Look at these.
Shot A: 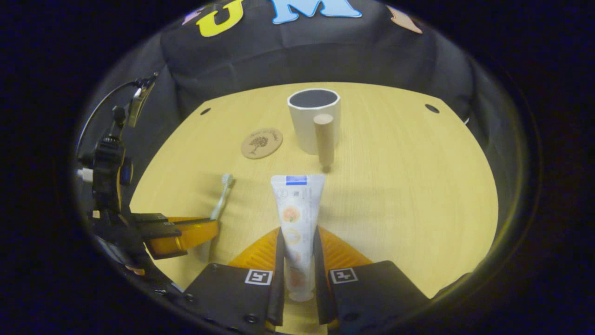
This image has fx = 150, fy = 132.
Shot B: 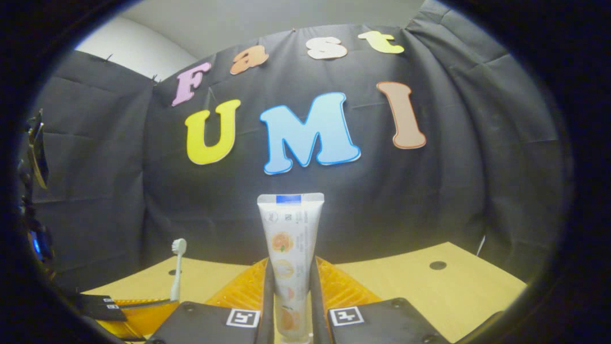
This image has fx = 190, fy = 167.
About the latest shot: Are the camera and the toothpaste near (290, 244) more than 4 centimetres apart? yes
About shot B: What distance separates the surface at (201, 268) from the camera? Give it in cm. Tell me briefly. The surface at (201, 268) sits about 50.5 centimetres away.
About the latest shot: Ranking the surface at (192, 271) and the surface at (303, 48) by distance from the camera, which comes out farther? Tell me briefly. the surface at (303, 48)
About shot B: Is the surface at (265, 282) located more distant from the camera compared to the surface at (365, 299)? yes
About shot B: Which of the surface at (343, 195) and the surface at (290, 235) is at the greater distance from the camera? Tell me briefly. That would be the surface at (343, 195).
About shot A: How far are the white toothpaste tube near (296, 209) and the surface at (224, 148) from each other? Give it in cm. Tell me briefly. I'd say 28.7 centimetres.
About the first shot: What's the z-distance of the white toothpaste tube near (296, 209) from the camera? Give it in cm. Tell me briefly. 10.9 centimetres.
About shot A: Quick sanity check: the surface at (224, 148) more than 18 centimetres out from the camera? yes
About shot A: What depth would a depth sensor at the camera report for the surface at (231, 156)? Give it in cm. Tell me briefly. It's roughly 29.5 centimetres from the lens.
